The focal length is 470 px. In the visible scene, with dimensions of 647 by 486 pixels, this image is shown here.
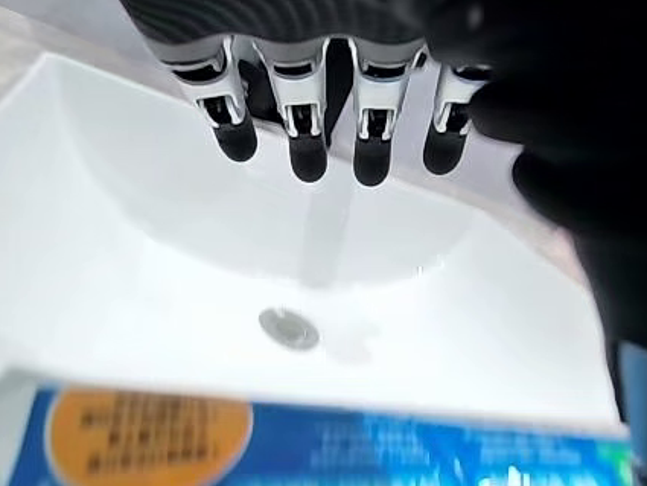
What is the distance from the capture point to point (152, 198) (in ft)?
1.196

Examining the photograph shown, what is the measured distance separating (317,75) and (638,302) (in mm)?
99

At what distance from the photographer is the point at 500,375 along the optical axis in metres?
0.388

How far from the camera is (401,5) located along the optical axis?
0.066m

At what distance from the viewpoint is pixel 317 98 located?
5.77 inches

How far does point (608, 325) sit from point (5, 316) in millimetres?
204

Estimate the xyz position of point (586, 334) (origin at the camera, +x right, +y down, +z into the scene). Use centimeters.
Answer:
(22.3, 7.7, 39.6)

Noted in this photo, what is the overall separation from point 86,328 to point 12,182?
3.24 inches

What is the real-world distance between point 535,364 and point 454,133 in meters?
0.305

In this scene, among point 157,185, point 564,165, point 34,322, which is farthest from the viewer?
point 157,185

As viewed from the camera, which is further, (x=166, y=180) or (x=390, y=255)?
(x=390, y=255)

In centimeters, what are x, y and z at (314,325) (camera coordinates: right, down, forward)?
(-0.8, 7.0, 41.0)

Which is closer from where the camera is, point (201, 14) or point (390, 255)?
point (201, 14)

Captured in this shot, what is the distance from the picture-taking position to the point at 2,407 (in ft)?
0.463

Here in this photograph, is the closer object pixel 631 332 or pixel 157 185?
pixel 631 332

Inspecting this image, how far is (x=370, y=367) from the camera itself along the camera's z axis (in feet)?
1.242

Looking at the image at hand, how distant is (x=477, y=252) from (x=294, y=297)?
224 millimetres

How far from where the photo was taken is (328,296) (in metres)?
0.464

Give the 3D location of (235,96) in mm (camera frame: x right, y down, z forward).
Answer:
(-26, -44, 142)

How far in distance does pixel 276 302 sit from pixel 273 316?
25 millimetres

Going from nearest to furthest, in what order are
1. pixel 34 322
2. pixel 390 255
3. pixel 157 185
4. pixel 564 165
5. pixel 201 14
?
pixel 564 165, pixel 201 14, pixel 34 322, pixel 157 185, pixel 390 255

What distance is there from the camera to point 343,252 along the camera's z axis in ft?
1.616

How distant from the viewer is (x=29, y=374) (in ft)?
0.512
